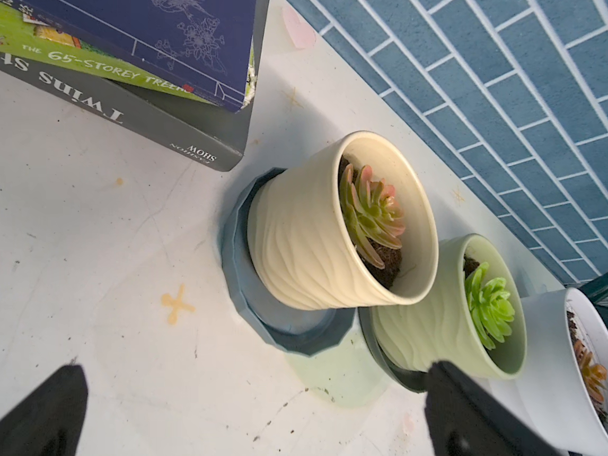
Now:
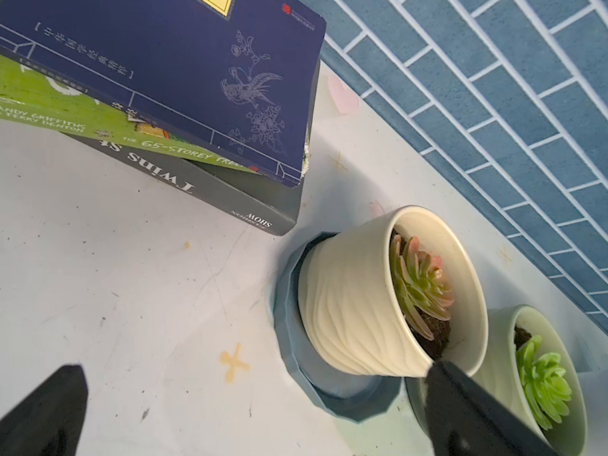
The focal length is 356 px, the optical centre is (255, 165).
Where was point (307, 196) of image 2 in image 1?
[258, 132]
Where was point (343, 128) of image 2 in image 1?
[299, 63]
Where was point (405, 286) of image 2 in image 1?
[356, 215]
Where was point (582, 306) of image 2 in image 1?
[525, 242]
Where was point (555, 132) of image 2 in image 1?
[510, 68]
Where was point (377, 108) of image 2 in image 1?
[336, 47]
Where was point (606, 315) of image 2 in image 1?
[546, 249]
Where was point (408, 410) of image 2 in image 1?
[362, 343]
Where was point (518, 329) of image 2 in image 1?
[467, 258]
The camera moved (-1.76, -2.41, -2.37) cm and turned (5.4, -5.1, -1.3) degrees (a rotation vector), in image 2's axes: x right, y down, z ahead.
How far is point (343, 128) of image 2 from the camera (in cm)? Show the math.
Same point in image 1: (299, 63)
Lens distortion: small, but non-square pixels can throw off triangulation
Depth by eye: about 41.0 cm
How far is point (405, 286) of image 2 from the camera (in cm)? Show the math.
Same point in image 1: (356, 215)
Lens distortion: small, but non-square pixels can throw off triangulation
Depth by eye: about 24.2 cm
